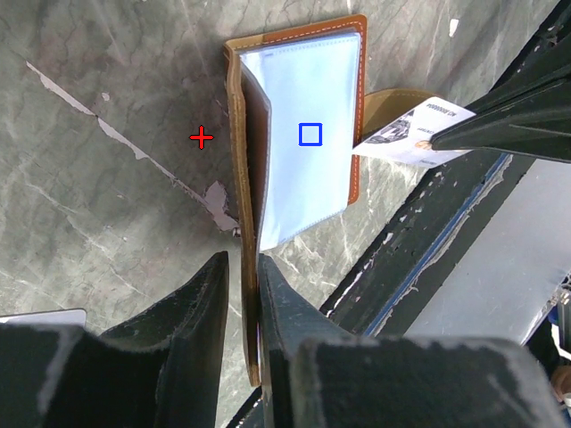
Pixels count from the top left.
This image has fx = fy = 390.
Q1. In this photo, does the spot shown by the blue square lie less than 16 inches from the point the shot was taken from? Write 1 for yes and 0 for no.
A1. 1

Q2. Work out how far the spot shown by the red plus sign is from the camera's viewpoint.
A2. 6 inches.

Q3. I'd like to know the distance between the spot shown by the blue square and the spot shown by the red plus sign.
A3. 2 inches.

